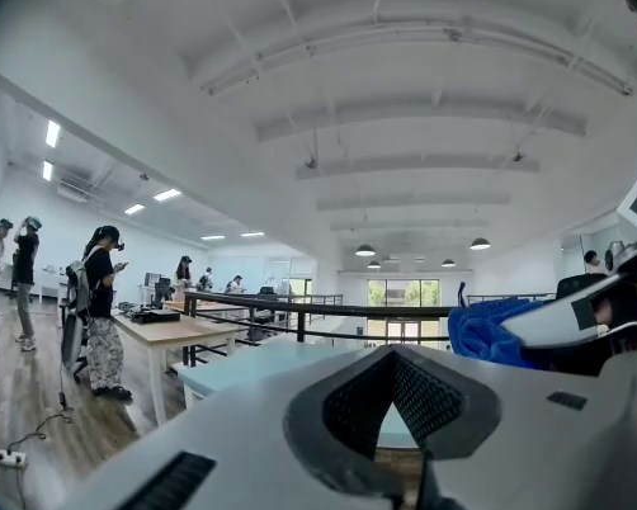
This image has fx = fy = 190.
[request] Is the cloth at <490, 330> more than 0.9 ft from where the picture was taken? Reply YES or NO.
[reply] NO
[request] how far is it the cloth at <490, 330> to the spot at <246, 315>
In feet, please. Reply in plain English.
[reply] Between the cloth at <490, 330> and the spot at <246, 315>, the distance is 13 ft.
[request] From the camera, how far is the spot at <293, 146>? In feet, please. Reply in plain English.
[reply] The camera is separated from the spot at <293, 146> by 11 ft.
